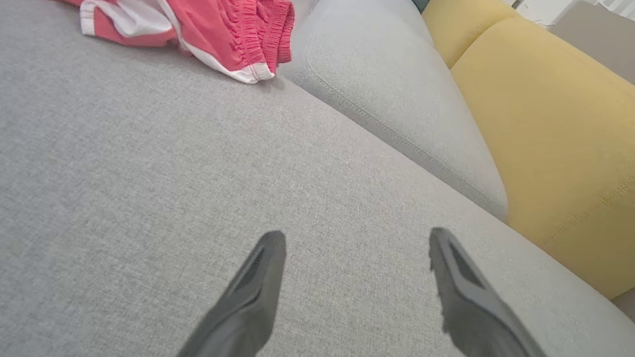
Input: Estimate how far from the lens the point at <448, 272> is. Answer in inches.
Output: I'd estimate 3.2 inches.
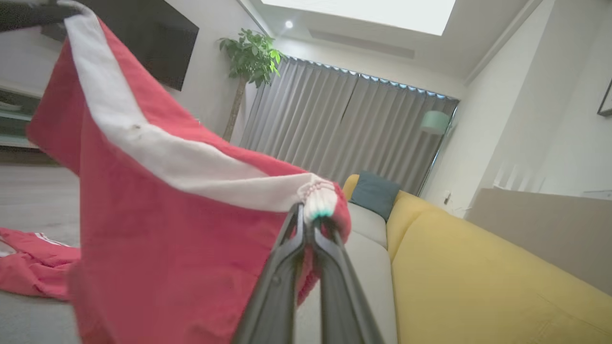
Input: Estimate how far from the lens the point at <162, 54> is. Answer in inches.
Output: I'd estimate 90.4 inches.
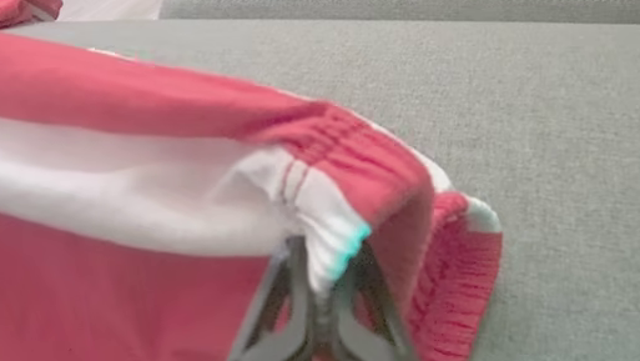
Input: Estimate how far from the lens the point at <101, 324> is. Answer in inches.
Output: I'd estimate 6.1 inches.
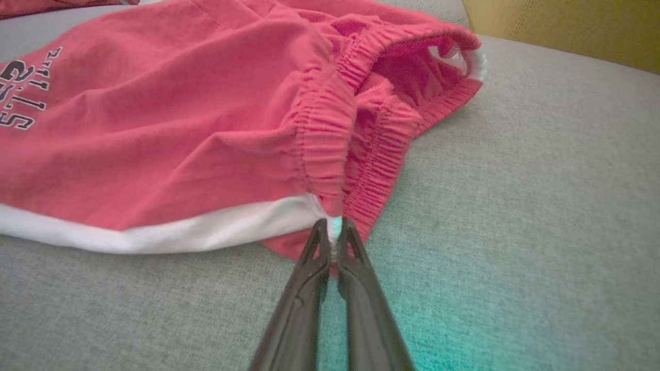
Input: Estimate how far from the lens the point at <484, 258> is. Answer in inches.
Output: I'd estimate 4.3 inches.
